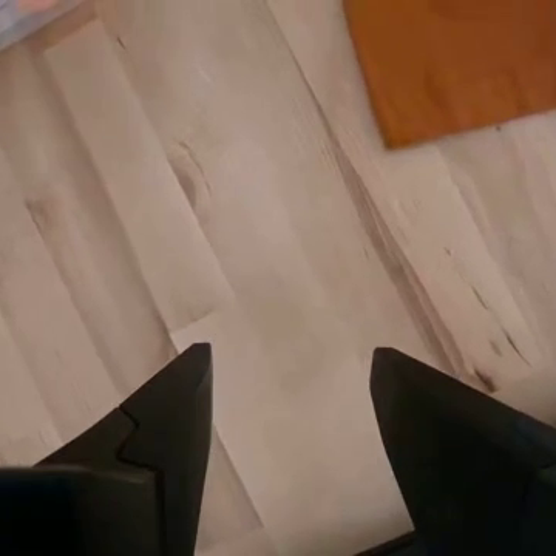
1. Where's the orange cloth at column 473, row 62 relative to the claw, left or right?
I'm going with right.
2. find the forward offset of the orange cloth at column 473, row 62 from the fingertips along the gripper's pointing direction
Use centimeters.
Roughly 20.2 cm.
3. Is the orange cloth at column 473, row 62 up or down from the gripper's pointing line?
Go up.
